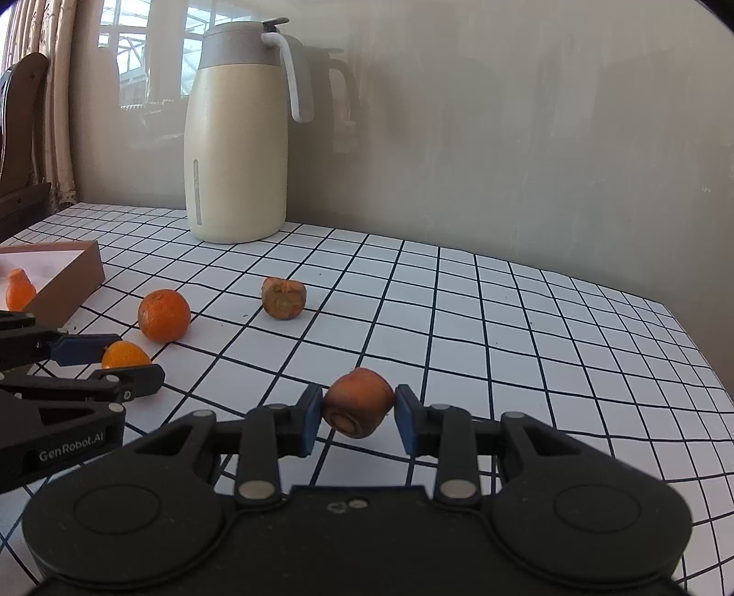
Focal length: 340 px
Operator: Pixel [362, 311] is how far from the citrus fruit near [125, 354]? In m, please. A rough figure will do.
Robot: 0.19
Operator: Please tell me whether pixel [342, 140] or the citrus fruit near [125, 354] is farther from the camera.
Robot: pixel [342, 140]
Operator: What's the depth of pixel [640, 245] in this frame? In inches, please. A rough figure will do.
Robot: 15
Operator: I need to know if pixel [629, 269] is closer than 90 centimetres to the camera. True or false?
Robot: true
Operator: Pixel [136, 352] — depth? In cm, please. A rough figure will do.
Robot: 17
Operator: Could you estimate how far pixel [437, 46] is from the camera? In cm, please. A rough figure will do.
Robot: 33
